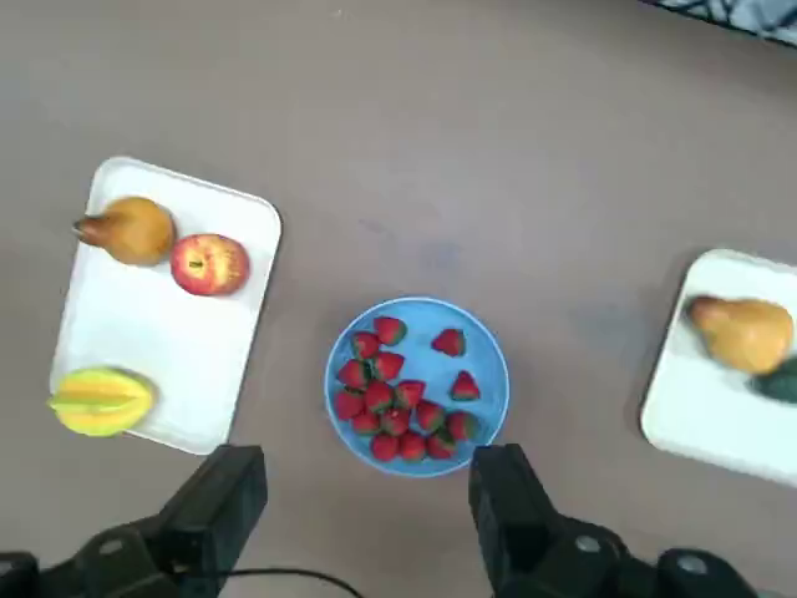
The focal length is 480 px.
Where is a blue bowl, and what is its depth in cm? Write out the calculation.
Position in the image: (425, 314)
Endpoints: (325, 386), (508, 386)
Size in the image = 508 - 325 = 183 px
True size ≈ 19.8 cm
Depth = focal length · true size / size in the image = 480 · 19.8 / 183 = 51.9 cm
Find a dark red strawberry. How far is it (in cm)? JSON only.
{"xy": [463, 389], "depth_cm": 50.8}
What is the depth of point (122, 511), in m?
0.59
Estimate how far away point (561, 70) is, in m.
0.49
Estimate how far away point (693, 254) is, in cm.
50.5
